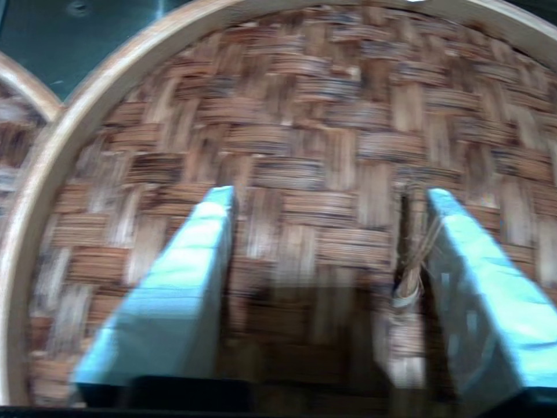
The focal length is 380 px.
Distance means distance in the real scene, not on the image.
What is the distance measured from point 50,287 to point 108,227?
28mm

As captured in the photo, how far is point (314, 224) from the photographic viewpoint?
0.135 m

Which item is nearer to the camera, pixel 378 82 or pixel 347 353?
pixel 347 353

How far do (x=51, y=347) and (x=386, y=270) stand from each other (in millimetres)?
117

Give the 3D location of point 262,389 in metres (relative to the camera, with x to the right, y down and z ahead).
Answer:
(-0.005, 0.056, 0.117)

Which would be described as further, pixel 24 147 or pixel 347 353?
pixel 24 147

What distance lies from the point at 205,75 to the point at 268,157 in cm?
5.4

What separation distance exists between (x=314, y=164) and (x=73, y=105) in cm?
10.2

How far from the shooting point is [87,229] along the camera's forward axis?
0.474ft

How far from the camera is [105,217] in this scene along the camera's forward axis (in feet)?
0.477

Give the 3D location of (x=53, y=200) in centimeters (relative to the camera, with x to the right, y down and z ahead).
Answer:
(-8.7, -0.3, 15.0)

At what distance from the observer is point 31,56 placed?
249 millimetres

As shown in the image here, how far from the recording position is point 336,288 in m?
0.127

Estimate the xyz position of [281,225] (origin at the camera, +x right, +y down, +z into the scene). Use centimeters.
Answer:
(0.1, 0.6, 13.5)

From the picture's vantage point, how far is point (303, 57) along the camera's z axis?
0.558 ft

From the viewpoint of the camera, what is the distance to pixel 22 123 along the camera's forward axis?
0.629ft

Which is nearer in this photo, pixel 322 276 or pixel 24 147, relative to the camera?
pixel 322 276

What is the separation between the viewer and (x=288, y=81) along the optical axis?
16.3cm

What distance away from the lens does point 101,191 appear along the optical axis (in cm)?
15.0

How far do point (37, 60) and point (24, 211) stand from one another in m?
0.156

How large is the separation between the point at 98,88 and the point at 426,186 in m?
0.139
